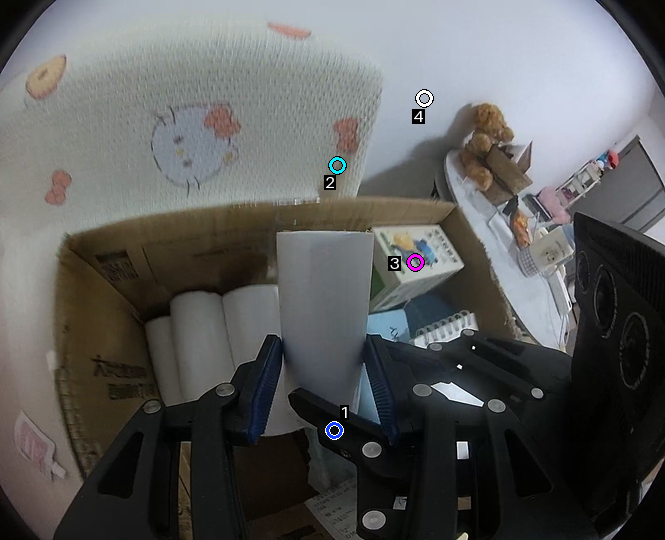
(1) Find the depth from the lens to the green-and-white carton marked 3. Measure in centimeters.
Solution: 18.4 cm
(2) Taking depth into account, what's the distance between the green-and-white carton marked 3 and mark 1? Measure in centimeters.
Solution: 13.7 cm
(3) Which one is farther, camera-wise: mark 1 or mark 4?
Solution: mark 4
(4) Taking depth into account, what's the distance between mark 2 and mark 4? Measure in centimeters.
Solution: 31.0 cm
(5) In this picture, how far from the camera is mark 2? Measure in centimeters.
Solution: 35.5 cm
